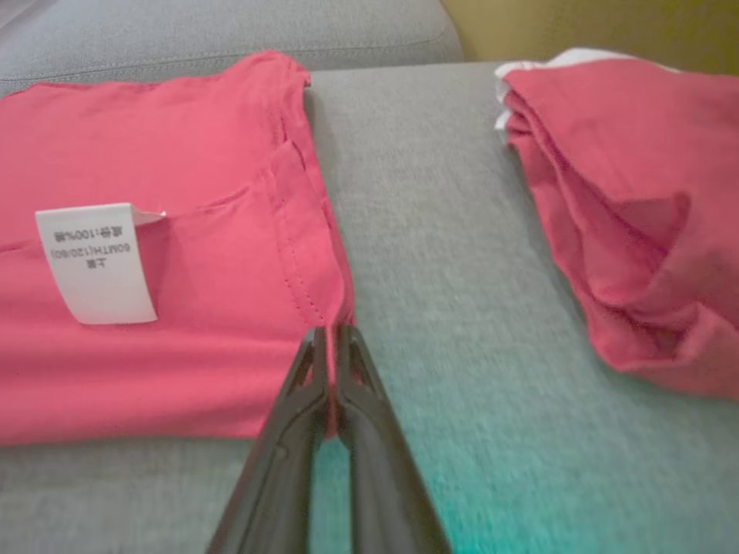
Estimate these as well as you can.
**What's the camera depth reading for the spot at pixel column 374, row 271? (Unit: mm) Roughly is fine. Use a full sentence.**
The camera is separated from the spot at pixel column 374, row 271 by 135 millimeters.

**I'd like to know the distance between the spot at pixel column 56, row 127 and the spot at pixel column 603, row 140. (Unit: mm) Roughly is fine. Use a full sentence.**
Between the spot at pixel column 56, row 127 and the spot at pixel column 603, row 140, the distance is 254 millimeters.

**Of the spot at pixel column 28, row 471 and the spot at pixel column 512, row 284, which sits deeper in the scene? Use a full sentence.**
Seen from the camera, of the spot at pixel column 28, row 471 and the spot at pixel column 512, row 284 the further one is the spot at pixel column 512, row 284.

**What's the 3D distance the spot at pixel column 28, row 471 to the spot at pixel column 242, row 51? (Unit: mm) Roughly is fine. Use a full sentence.**
The distance from the spot at pixel column 28, row 471 to the spot at pixel column 242, row 51 is 413 millimeters.

